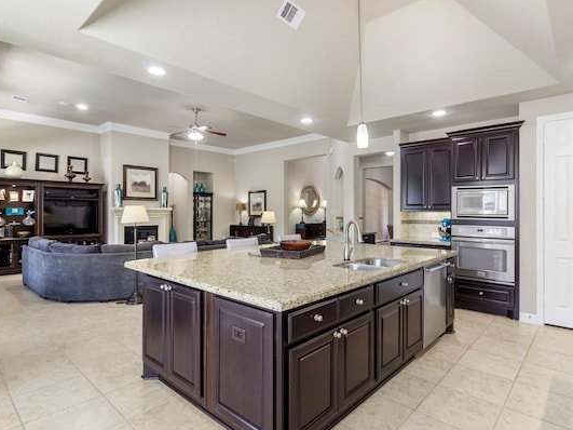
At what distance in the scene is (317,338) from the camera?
1.81 meters

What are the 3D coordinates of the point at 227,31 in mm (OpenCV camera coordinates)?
(-507, -1586, 2874)

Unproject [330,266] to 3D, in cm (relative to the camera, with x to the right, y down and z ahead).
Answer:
(36, 40, 259)

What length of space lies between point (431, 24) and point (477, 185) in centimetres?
208

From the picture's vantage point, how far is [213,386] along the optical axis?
80.2 inches

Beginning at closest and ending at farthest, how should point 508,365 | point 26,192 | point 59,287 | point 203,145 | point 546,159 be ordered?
point 508,365, point 546,159, point 59,287, point 26,192, point 203,145

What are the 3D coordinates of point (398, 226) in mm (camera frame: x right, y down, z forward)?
(1849, 186, 5295)

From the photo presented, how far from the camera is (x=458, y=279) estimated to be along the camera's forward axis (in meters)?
4.39

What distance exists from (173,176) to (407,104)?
8.43m

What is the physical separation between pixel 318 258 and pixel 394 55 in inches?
97.5

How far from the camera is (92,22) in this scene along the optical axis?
2449mm

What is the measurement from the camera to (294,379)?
167cm

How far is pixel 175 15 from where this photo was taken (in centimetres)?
262

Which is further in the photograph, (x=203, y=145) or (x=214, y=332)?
(x=203, y=145)

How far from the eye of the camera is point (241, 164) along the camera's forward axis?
10598 mm

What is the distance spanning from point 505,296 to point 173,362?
389 centimetres

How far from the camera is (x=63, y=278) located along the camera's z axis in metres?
4.97

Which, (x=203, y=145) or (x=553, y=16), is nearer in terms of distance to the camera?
(x=553, y=16)

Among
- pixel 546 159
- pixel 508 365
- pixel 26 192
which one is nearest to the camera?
pixel 508 365

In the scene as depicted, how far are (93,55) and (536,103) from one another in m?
4.65

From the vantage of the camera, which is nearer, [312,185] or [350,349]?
[350,349]

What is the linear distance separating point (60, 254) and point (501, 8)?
19.8 ft

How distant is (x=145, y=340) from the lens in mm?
2703
